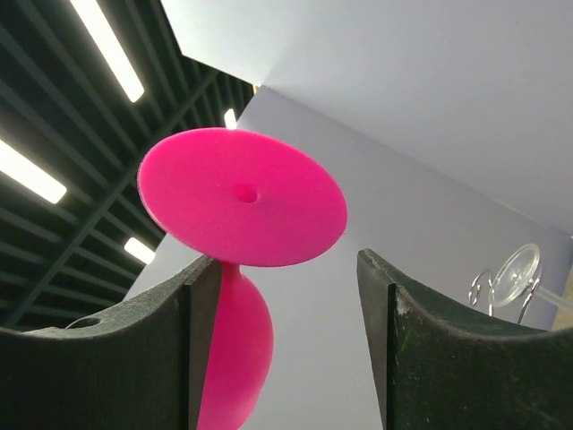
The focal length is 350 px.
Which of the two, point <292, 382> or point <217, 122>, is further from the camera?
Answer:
point <217, 122>
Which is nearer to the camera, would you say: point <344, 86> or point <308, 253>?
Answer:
point <308, 253>
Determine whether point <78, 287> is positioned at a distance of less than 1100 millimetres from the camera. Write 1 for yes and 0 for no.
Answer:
0
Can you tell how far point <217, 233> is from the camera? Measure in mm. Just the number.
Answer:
124
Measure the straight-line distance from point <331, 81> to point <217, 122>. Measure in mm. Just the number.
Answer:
2682
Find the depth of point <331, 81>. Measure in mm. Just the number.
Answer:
851
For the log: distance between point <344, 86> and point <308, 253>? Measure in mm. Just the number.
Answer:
795
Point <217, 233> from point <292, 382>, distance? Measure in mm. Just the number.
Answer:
744
